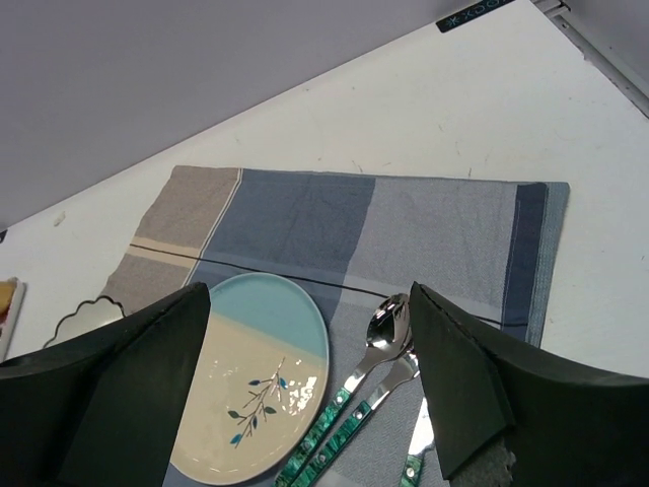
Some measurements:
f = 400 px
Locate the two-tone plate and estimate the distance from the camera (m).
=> column 255, row 397, 0.380 m
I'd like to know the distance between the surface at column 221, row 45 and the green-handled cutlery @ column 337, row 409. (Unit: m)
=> ~0.508 m
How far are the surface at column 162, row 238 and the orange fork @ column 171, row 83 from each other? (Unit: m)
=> Can't see any orange fork
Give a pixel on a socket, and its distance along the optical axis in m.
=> No socket in this image
